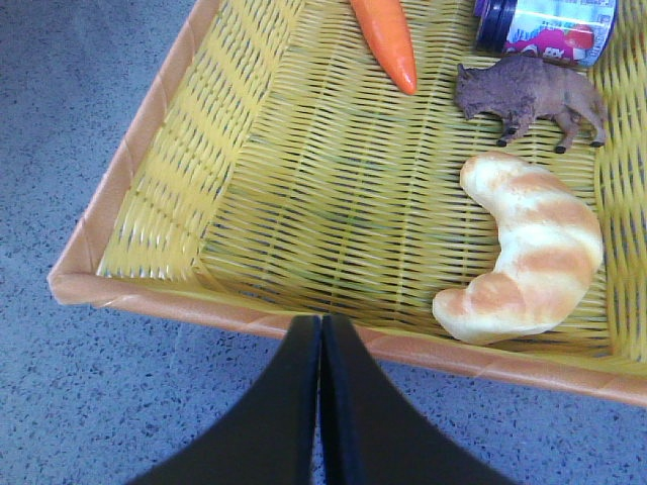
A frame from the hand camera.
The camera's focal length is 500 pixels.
Find a yellow tray and give the pixel.
Answer: (161, 182)
The spot at (82, 326) and the croissant located at (530, 247): distance in inches? Digits only.
Answer: 9
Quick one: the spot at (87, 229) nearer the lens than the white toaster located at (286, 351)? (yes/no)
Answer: white toaster not visible
